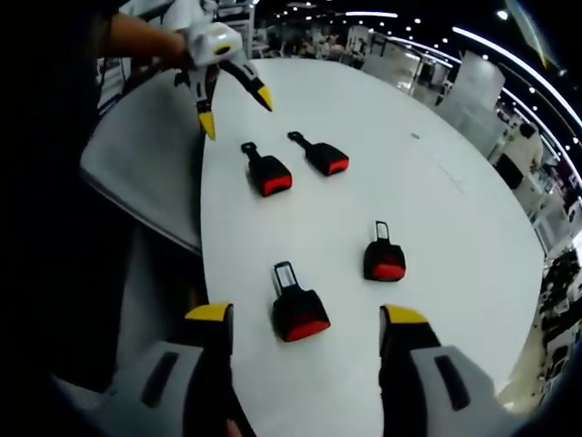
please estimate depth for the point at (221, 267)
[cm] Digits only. 21.8
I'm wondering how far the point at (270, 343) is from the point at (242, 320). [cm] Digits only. 4.0
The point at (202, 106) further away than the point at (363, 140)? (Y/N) N.
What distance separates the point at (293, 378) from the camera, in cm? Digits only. 15.5
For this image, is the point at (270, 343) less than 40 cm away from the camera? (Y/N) Y.
